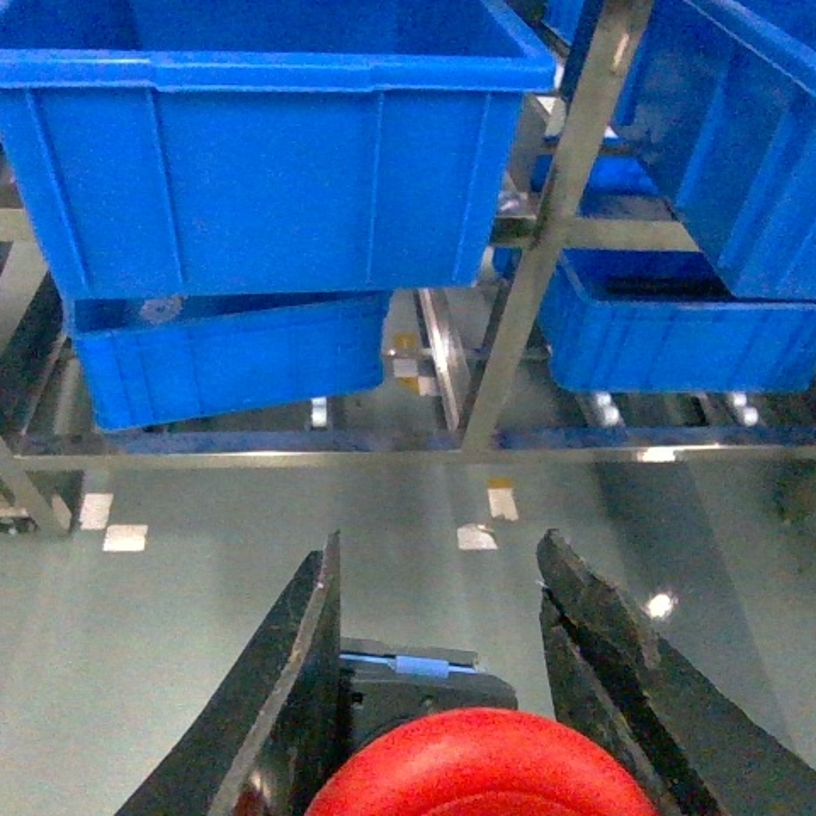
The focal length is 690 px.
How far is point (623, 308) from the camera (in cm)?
95.1
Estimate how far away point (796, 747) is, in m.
1.016
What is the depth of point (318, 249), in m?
0.486
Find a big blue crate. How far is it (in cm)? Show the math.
Position in the image: (203, 145)
Opposite edges: (7, 149), (509, 149)
Size in pixels = 509 - 7 = 502 px
Actual size ≈ 31.2 cm
Depth = focal length × actual size / size in pixels = 690 × 31.2 / 502 = 42.9 cm
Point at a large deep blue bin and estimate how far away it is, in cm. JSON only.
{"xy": [634, 322], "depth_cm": 97.0}
